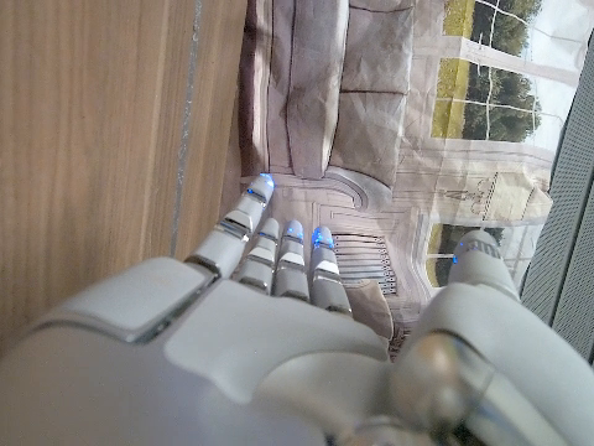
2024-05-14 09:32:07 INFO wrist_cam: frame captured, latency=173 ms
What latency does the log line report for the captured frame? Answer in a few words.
173 ms
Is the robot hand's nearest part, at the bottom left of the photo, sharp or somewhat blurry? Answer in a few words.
Somewhat blurry
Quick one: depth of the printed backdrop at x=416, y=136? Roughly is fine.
Around 61 centimeters
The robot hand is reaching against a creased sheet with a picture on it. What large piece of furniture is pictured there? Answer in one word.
Sofa
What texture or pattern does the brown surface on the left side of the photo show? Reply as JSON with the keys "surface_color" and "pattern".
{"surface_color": "brown", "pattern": "wood grain"}
